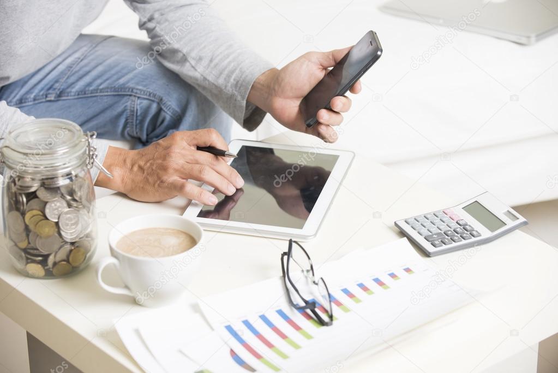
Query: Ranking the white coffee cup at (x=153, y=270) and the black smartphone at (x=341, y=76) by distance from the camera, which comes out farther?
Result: The black smartphone.
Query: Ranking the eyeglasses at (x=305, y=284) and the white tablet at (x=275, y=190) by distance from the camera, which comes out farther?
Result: The white tablet.
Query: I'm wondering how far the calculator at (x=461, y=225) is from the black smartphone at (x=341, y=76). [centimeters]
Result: About 24.9 centimeters.
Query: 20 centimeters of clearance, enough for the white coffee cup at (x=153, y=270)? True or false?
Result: True.
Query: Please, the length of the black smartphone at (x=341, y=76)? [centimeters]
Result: About 13.5 centimeters.
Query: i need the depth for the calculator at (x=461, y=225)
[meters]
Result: About 0.983 meters.
